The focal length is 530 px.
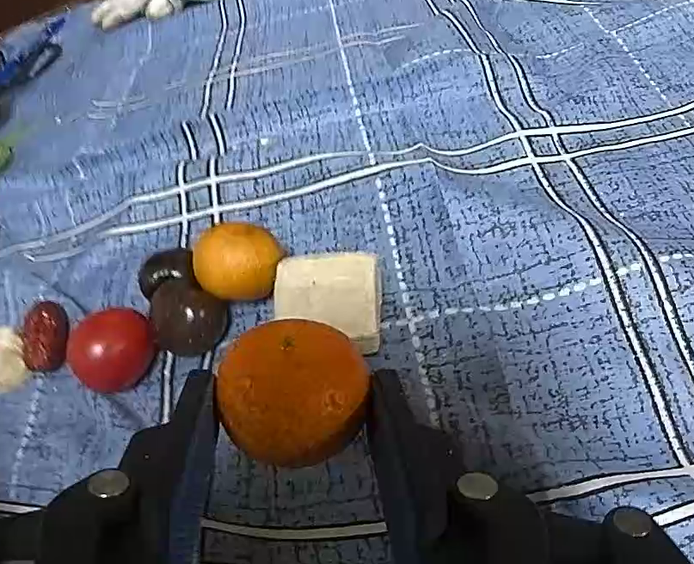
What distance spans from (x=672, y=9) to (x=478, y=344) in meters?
0.24

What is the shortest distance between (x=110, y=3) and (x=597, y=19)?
1.526 feet

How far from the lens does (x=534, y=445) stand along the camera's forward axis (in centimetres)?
13.5

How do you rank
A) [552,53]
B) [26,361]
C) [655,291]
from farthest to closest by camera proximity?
[552,53]
[26,361]
[655,291]

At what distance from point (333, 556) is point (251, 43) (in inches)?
12.85

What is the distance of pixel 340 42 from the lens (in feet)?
1.02

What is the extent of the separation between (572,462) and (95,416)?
0.509 ft

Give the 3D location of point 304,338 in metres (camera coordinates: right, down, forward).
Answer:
(-0.009, 0.012, 0.113)

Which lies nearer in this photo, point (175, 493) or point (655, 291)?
point (175, 493)

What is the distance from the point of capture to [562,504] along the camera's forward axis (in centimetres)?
12.2

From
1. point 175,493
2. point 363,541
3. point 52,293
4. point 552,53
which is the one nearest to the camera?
point 175,493

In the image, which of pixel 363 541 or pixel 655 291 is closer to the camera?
pixel 363 541

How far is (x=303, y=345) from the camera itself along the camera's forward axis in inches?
4.38

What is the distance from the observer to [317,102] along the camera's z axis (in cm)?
26.3

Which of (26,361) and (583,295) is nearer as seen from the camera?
(583,295)

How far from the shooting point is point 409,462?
0.09 metres

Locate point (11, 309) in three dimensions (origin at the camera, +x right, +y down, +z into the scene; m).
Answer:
(-0.155, 0.015, 0.211)

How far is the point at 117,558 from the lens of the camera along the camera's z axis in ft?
0.21

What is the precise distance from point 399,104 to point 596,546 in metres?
0.22

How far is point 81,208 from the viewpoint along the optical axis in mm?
244

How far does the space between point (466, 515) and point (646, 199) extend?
0.521ft

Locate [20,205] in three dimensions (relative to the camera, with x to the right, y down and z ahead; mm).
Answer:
(-186, -42, 259)

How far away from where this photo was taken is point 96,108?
0.33m
